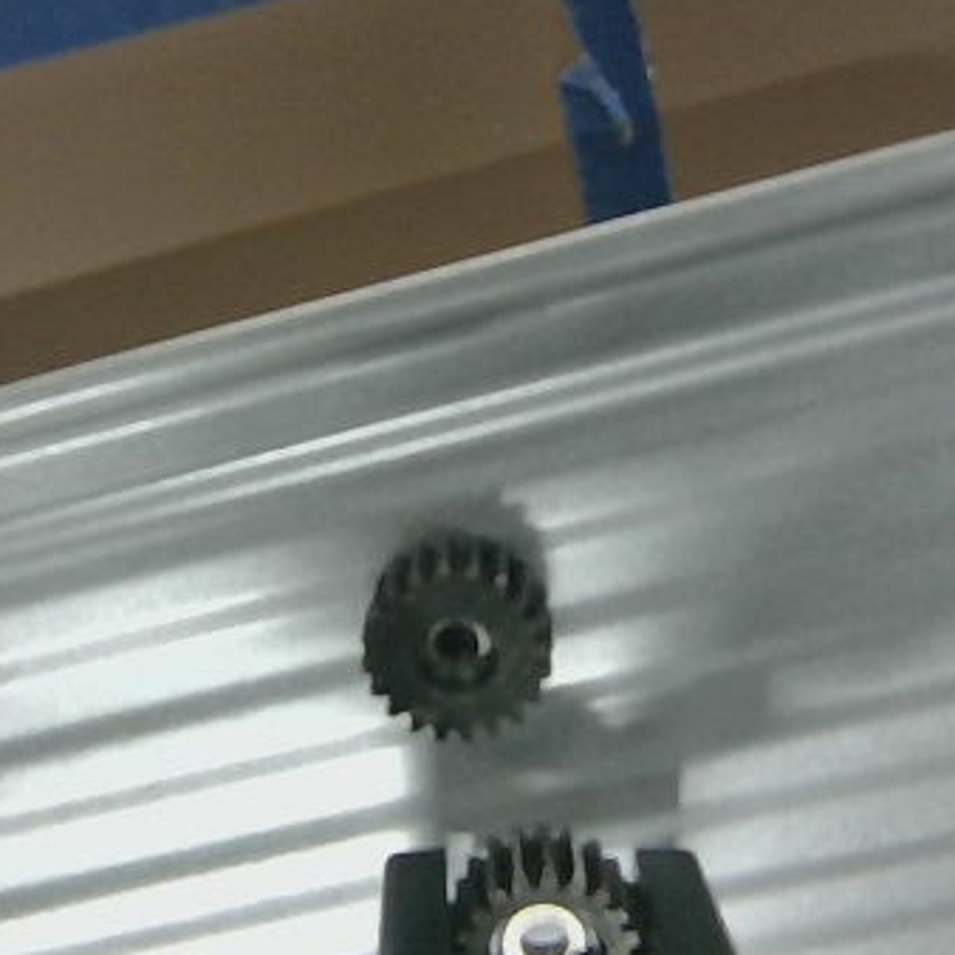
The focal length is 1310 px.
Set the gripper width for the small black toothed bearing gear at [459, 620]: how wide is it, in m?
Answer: Best guess: 0.020 meters.
